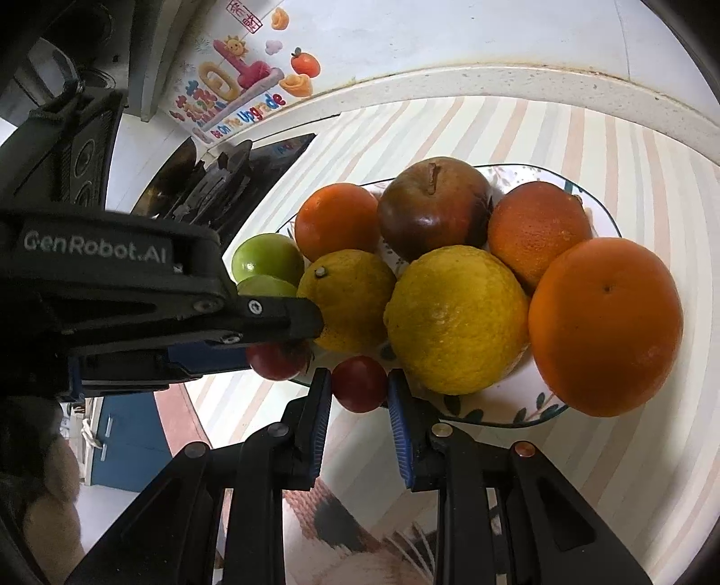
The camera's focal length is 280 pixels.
Point 391,353 sits 16 cm from the camera.
The camera depth at point 235,402 is 22 cm.
The range from the camera to point 530,335 is 8 cm.
In the real scene, point 486,330 and point 441,214 are separated by 6 cm, point to point.
The z-distance from the camera to point 486,330 is 9 cm.
The z-distance from the camera to point 411,321 is 10 cm.
The estimated depth of point 441,214 from the camera is 12 cm.
